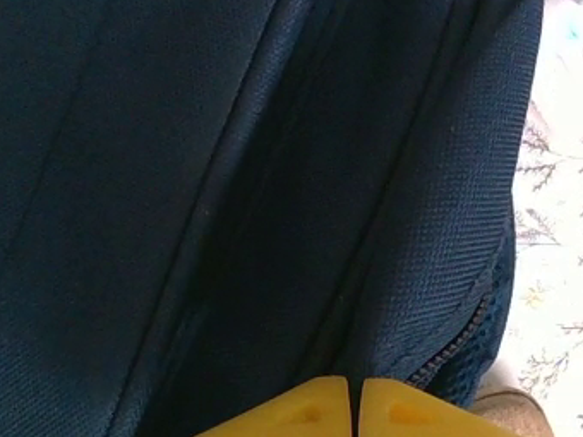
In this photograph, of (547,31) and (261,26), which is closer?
(261,26)

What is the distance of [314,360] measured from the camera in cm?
10.7

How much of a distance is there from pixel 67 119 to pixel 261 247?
0.037m

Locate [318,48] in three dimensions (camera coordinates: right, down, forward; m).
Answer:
(0.005, -0.030, 0.116)

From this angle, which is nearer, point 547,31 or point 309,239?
point 309,239

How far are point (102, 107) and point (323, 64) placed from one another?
38 mm

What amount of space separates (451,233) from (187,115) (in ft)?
0.148

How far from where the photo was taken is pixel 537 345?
0.961 ft

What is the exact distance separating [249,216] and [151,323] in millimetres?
24

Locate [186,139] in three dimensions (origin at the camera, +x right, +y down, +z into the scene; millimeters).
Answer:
(-17, -13, 107)

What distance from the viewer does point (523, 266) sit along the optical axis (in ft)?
0.946

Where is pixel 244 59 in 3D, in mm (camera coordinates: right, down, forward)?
(-7, -26, 106)

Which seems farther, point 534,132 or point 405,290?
point 534,132

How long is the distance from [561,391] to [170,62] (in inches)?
10.23

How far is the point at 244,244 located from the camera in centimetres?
11.6

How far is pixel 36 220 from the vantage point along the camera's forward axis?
10.4 centimetres

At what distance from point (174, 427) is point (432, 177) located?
2.34 inches

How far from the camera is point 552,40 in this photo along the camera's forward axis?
285 millimetres

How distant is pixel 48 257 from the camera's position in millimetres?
105

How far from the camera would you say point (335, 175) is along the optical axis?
0.111 m

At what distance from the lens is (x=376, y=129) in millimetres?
109
